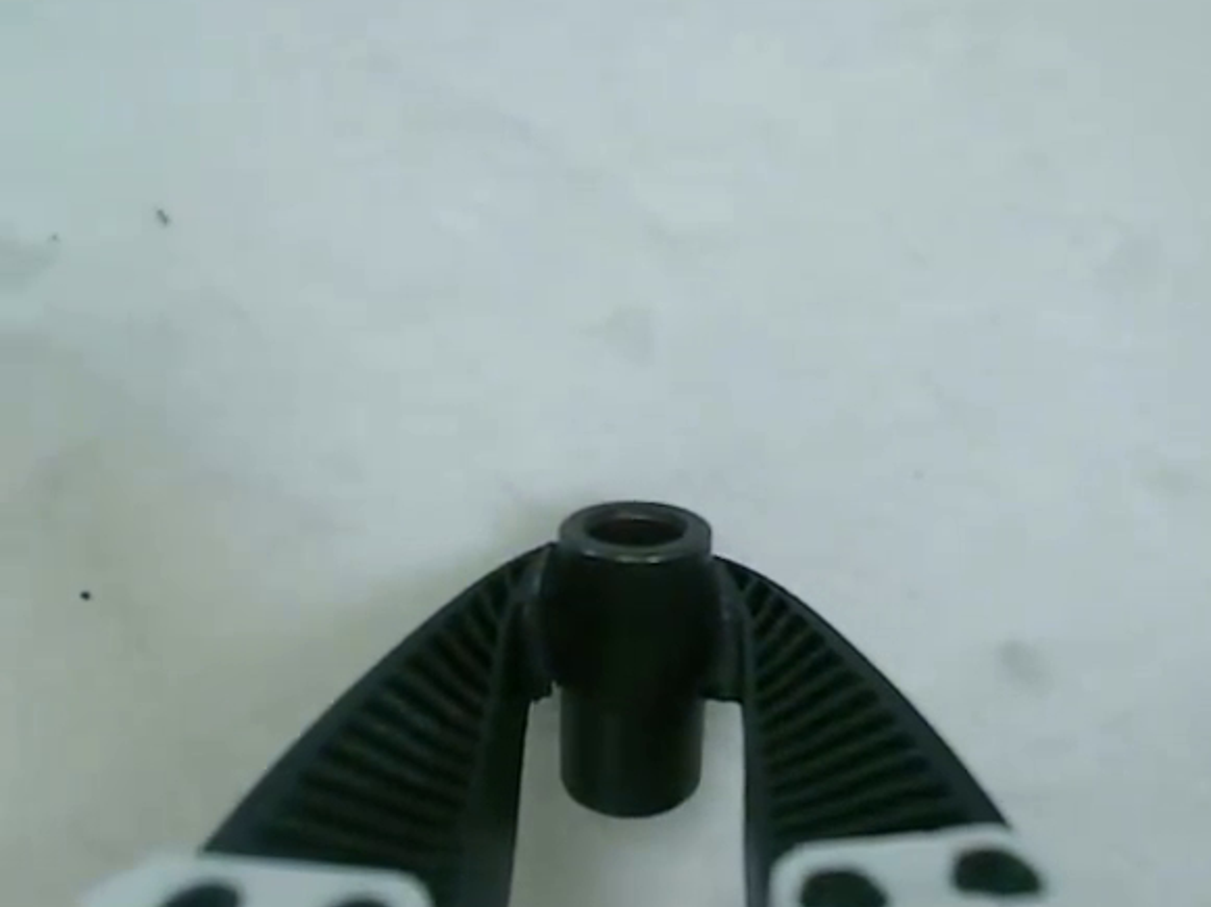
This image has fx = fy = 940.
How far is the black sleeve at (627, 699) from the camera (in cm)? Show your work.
True span ≈ 4.1 cm
Edge pixels: (627, 503), (627, 816)
Apparent span = 816 − 503 = 313 px
Distance = focal length × true span ÷ apparent span = 940 × 4.1 ÷ 313 = 12.3 cm
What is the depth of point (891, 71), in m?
0.131
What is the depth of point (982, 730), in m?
0.141
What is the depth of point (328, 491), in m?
0.137
